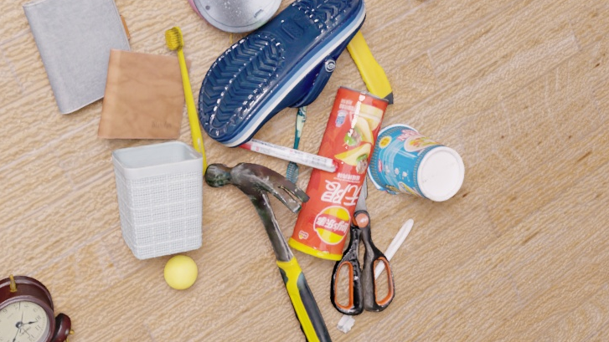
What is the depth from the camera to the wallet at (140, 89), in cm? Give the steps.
Edge pixels: (140, 52), (140, 139)
Actual span across the line of sight ≈ 10.0 cm
Apparent span = 139 - 52 = 87 px
Focal length ≈ 770 px
Depth = focal length × actual span / apparent span = 770 × 10.0 / 87 = 88.5 cm
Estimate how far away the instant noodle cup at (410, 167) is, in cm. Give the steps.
Edge pixels: (372, 152), (463, 178)
Actual span across the line of sight ≈ 12.5 cm
Apparent span = √((463 - 372)² + (178 - 152)²) = 95 px
Depth = focal length × actual span / apparent span = 770 × 12.5 / 95 = 101.3 cm
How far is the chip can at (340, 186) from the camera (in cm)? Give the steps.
Edge pixels: (365, 93), (313, 256)
Actual span across the line of sight ≈ 21.9 cm
Apparent span = √((365 - 313)² + (256 - 93)²) = 171 px
Depth = focal length × actual span / apparent span = 770 × 21.9 / 171 = 98.6 cm
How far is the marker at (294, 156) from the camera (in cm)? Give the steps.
Edge pixels: (244, 143), (336, 168)
Actual span across the line of sight ≈ 11.7 cm
Apparent span = √((336 - 244)² + (168 - 143)²) = 95 px
Depth = focal length × actual span / apparent span = 770 × 11.7 / 95 = 94.8 cm
